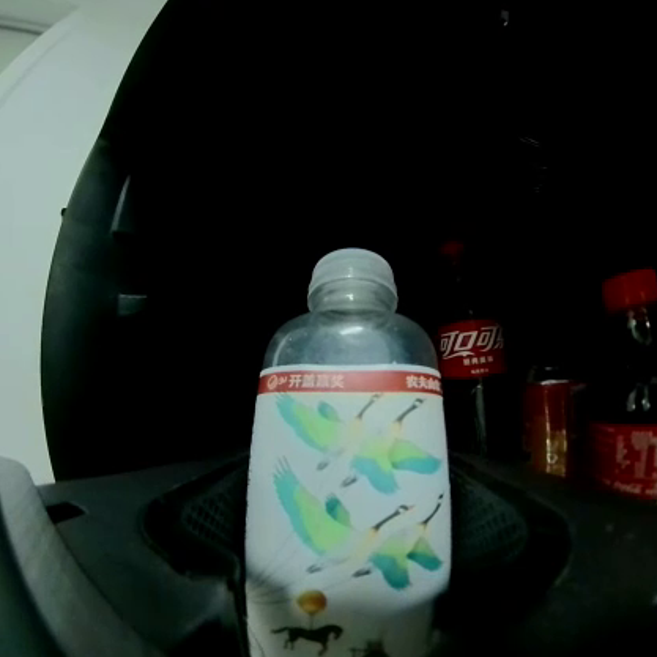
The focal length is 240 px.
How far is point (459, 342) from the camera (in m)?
0.182
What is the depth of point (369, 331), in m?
0.074
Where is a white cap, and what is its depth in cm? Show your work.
Position in the image: (352, 262)
Opposite edges: (312, 272), (391, 272)
Apparent size = 391 - 312 = 79 px
Real size ≈ 3.3 cm
Distance = focal length * real size / apparent size = 240 * 3.3 / 79 = 10.0 cm
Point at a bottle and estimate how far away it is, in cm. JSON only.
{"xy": [347, 525], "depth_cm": 4.7}
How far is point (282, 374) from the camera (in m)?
0.068
